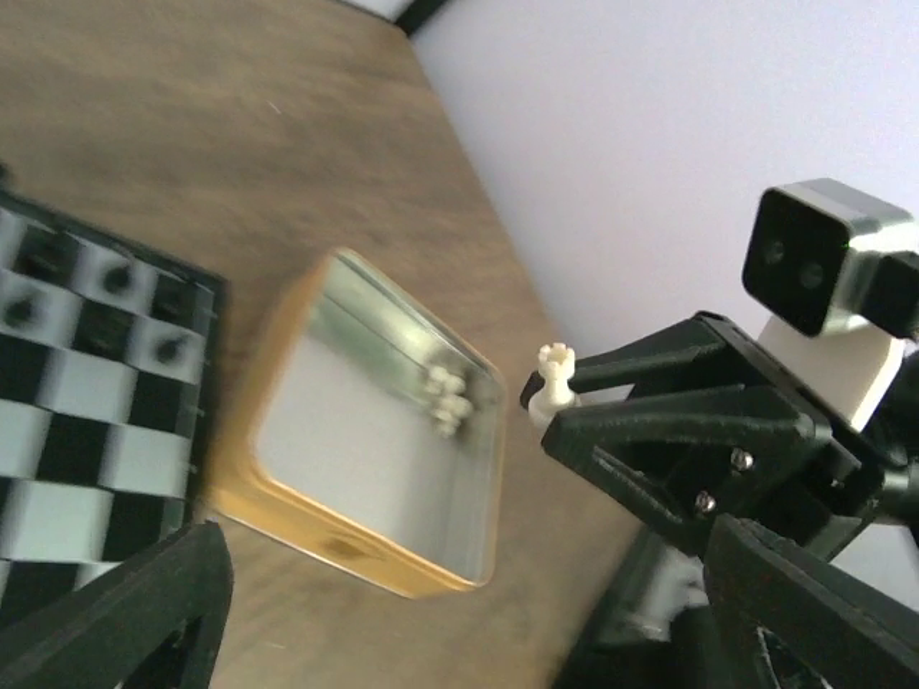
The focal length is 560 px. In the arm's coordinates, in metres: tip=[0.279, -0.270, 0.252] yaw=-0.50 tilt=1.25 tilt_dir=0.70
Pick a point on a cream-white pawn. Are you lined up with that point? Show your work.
Cream-white pawn: pixel (556, 359)
Where the gripper would land if lowered straight down: (33, 683)
Error right in the picture ≈ 0.063 m
Error up in the picture ≈ 0.083 m
Picture right, in the arm's axes = (cos(yaw), sin(yaw)) = (cos(-0.50), sin(-0.50)) = (0.878, -0.479)
Picture up, in the arm's axes = (-sin(yaw), cos(yaw)) = (0.479, 0.878)
Move = error right × picture right + error up × picture up = 0.063 × (0.878, -0.479) + 0.083 × (0.479, 0.878) = (0.095, 0.043) m
Target = tip + move = (0.279, -0.270) + (0.095, 0.043) = (0.374, -0.227) m
Distance to move = √(0.095² + 0.043²) = 0.104 m
Lined up (within 0.02 m)? 0.104 ≥ 0.02, so no
